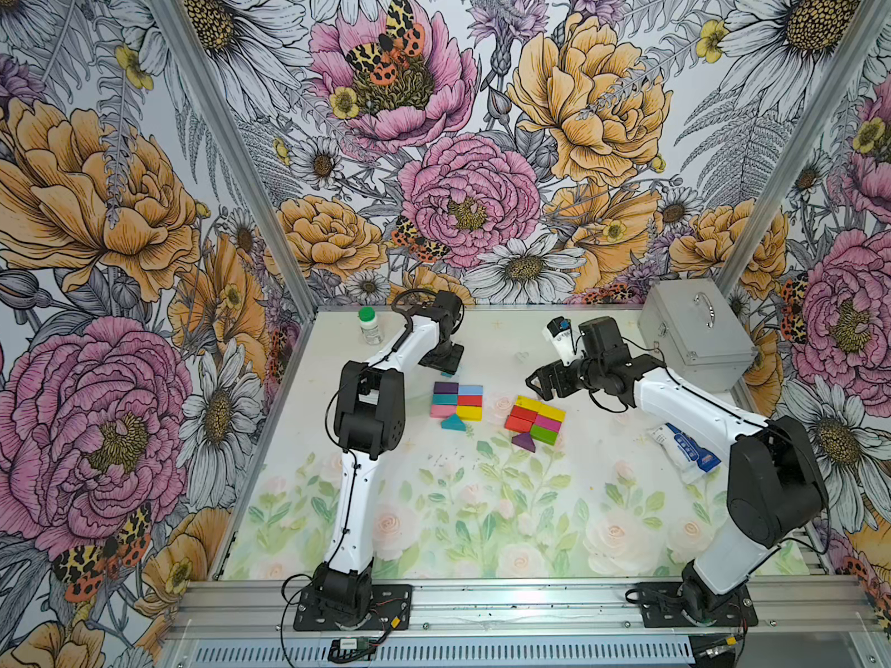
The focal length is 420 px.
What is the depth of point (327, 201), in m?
1.01
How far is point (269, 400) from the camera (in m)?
1.07
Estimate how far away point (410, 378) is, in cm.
108.1
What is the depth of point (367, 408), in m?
0.65
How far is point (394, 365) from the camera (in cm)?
65.3
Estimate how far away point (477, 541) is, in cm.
83.1
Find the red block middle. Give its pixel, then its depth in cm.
(512, 422), 98.5 cm
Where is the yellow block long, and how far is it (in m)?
(544, 410), 1.019 m
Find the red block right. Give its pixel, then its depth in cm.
(526, 414), 100.2 cm
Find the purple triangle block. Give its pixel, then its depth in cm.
(523, 440), 95.0 cm
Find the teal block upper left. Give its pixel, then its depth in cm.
(454, 422), 98.0 cm
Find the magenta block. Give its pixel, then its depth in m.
(543, 421), 0.989 m
